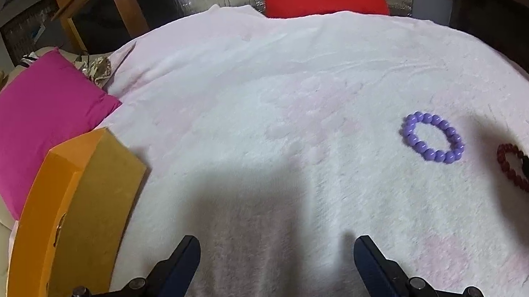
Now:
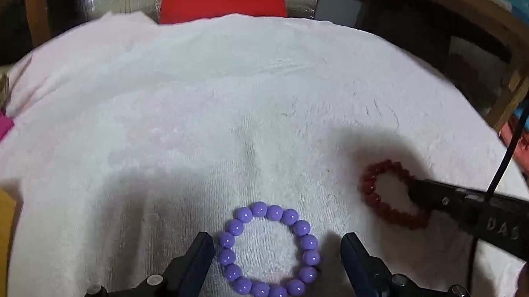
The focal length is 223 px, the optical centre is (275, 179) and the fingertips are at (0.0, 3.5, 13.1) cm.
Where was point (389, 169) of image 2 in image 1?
[511, 151]
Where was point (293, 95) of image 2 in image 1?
[429, 92]
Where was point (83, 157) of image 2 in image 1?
[232, 131]
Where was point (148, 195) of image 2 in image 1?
[321, 168]
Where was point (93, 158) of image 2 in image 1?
[246, 133]
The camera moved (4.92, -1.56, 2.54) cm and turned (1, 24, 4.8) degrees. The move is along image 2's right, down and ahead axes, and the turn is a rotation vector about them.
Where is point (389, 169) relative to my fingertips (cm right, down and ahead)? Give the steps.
In image 1: (511, 151)
Lens distortion: too large to triangulate
Depth ≈ 16.3 cm
Right of the camera ≈ 9.2 cm
Down from the camera ≈ -0.7 cm
From the fingertips = (right, down, depth) - fingertips = (9.2, -0.7, 16.3) - (0.0, 3.5, 13.1) = (9.2, -4.2, 3.2) cm
Between the fingers? no
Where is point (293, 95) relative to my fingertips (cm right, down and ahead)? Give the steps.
In image 1: (429, 92)
Lens distortion: too large to triangulate
Depth ≈ 20.7 cm
Right of the camera ≈ 1.8 cm
Down from the camera ≈ -8.2 cm
From the fingertips = (right, down, depth) - fingertips = (1.8, -8.2, 20.7) - (0.0, 3.5, 13.1) = (1.8, -11.7, 7.6) cm
Between the fingers? no
